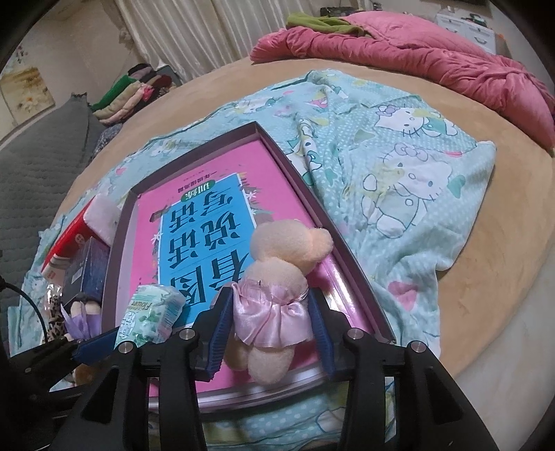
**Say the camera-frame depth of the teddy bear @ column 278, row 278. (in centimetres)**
11.3cm

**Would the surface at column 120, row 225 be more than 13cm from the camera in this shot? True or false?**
True

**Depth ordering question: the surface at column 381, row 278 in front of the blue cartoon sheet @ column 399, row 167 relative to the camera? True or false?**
True

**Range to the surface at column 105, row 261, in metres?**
0.190m

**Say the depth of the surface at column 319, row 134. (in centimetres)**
24.5cm

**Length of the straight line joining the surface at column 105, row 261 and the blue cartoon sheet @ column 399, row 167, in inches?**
13.2in

